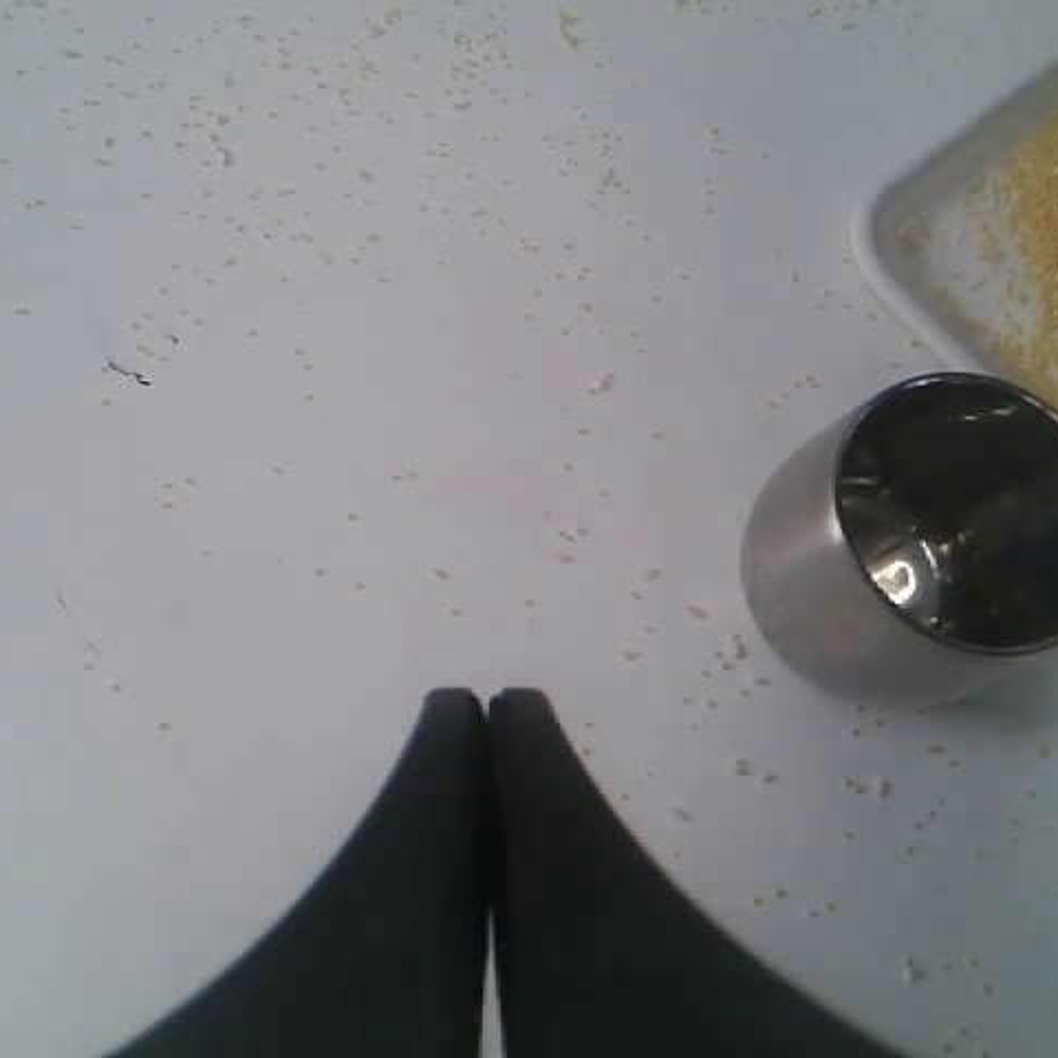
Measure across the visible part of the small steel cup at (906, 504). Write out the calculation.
True size ≈ 6.8 cm
Endpoints: (853, 412), (1004, 673)
Size in the image = sqrt((1004 - 853)^2 + (673 - 412)^2) = 302 px
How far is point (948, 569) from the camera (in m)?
0.308
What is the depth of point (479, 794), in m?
0.092
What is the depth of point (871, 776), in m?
0.306
